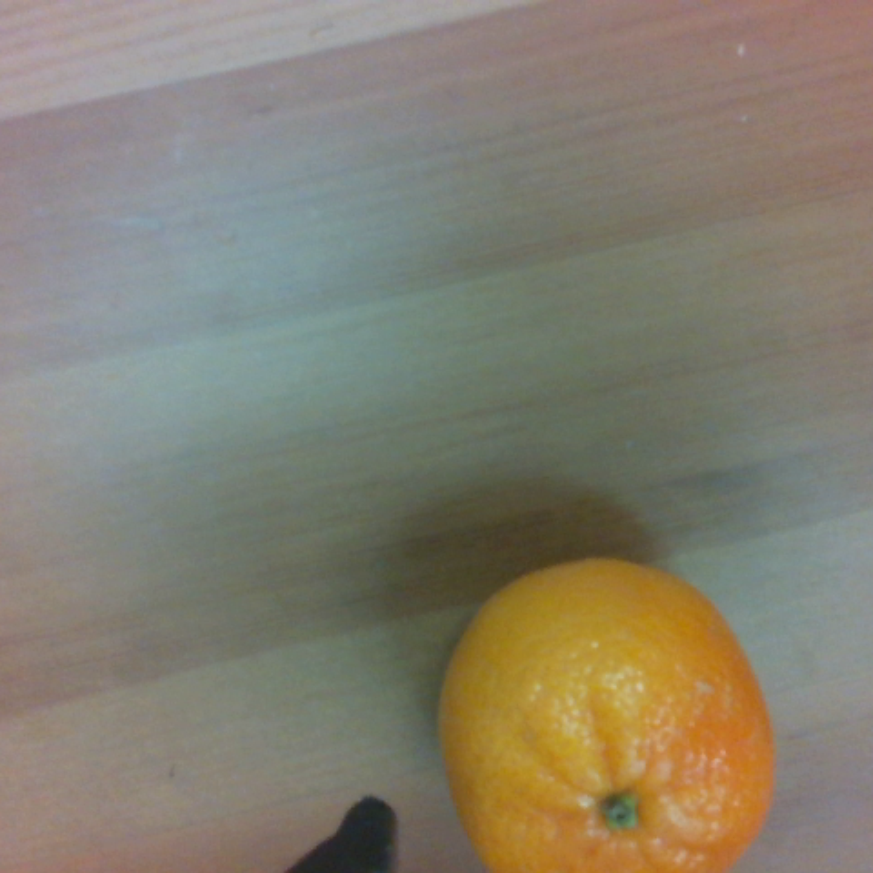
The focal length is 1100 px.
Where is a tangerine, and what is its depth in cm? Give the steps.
Pixel: (606, 717)
Edge pixels: (441, 715), (770, 715)
Span in pixels = 770 − 441 = 329 px
True span ≈ 4.9 cm
Distance from the camera = focal length × true span / span in pixels = 1100 × 4.9 / 329 = 16.4 cm
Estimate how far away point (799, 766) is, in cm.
19.9
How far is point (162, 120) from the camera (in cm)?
18.1
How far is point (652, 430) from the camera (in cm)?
19.1
